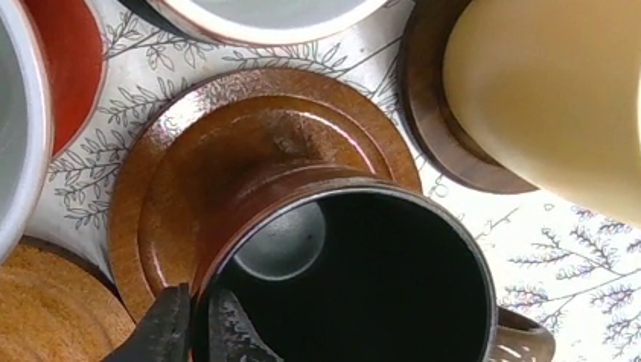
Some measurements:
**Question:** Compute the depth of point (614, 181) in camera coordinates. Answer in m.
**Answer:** about 0.151 m

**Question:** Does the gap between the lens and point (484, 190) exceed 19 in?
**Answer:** no

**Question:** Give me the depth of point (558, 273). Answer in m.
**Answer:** about 0.272 m

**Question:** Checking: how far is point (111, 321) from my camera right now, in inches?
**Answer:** about 8.3 in

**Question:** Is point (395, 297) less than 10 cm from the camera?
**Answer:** no

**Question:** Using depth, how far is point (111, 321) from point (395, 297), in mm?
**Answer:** about 95 mm

